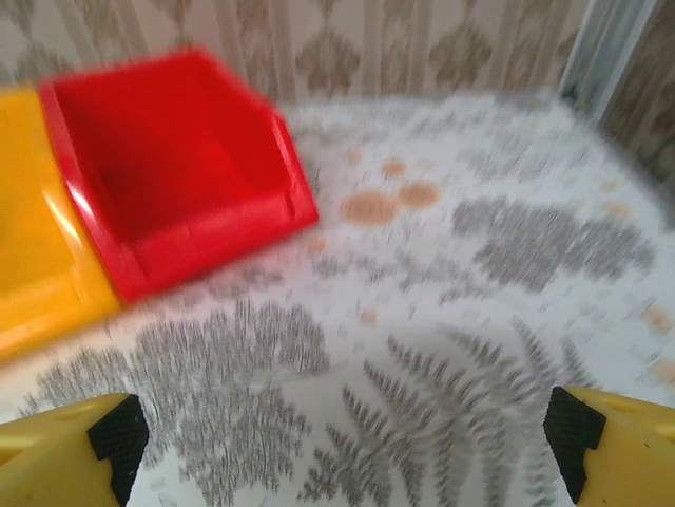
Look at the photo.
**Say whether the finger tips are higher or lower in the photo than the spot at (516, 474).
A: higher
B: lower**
A

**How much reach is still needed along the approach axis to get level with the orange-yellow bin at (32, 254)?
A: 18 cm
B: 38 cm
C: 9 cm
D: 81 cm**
A

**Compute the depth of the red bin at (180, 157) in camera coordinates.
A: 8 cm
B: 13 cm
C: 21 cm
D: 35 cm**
D

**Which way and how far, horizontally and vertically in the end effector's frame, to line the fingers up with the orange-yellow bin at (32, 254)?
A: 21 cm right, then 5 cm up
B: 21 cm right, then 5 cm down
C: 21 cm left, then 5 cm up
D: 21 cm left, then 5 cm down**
D

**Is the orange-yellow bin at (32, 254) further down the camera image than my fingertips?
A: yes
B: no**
B

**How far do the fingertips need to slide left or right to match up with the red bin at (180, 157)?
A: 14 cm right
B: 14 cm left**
B

